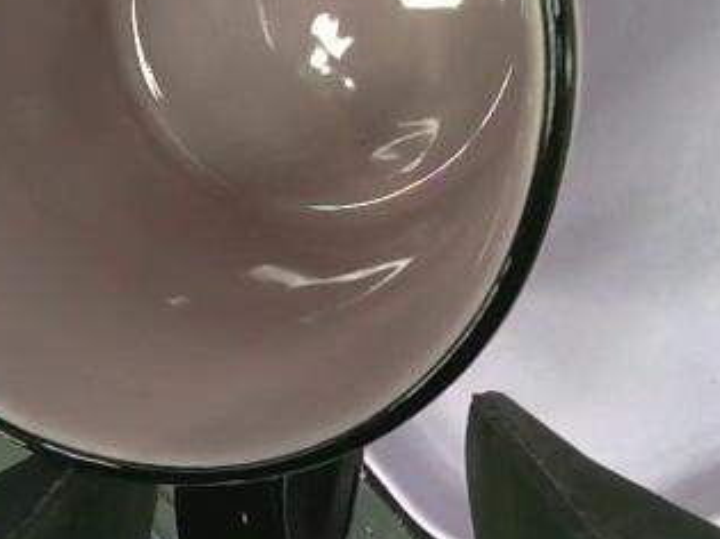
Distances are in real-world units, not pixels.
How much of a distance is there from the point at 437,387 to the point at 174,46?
0.332 feet

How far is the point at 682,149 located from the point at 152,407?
0.342 ft

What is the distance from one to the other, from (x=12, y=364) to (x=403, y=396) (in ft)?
0.162

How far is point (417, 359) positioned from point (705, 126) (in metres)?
0.091

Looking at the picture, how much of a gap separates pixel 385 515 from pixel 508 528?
0.096m

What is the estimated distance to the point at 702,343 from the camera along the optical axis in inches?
6.78

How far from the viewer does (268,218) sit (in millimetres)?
169

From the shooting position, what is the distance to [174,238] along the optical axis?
0.148 meters

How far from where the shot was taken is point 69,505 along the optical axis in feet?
0.315

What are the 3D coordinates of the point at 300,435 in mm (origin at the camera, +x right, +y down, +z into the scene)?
(-7, 18, 99)

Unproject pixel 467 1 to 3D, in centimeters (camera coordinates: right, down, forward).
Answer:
(1.8, -4.6, 15.8)

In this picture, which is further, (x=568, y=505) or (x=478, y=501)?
(x=478, y=501)

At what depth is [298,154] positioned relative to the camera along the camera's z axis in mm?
170

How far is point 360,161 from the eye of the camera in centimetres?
17.0

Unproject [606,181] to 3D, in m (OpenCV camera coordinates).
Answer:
(0.045, -0.016, 0.166)

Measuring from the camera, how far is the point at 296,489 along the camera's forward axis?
12.1 centimetres

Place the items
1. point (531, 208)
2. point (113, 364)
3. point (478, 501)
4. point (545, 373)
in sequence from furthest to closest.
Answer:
point (545, 373) → point (478, 501) → point (113, 364) → point (531, 208)

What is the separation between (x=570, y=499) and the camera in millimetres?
94

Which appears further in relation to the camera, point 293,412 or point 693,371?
point 693,371

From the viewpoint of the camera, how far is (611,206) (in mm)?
167

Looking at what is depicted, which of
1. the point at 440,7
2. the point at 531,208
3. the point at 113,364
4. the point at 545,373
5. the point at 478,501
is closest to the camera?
the point at 531,208

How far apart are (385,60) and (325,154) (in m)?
0.020
